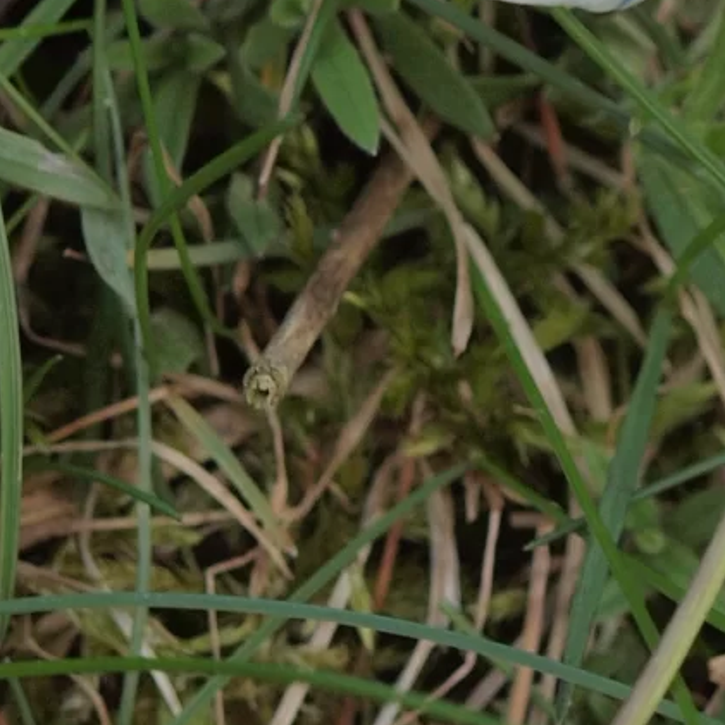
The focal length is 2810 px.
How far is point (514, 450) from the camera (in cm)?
21.6
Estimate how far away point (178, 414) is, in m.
0.209
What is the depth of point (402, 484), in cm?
21.5
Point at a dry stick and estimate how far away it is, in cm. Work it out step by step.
Location: (326, 285)
Edge pixels: (254, 405), (403, 157)
Size in the image = √((403 − 254)² + (405 − 157)²) = 289 px
Actual size ≈ 2.1 cm
Distance from the camera = focal length × actual size / size in the image = 2810 × 2.1 / 289 = 20.4 cm
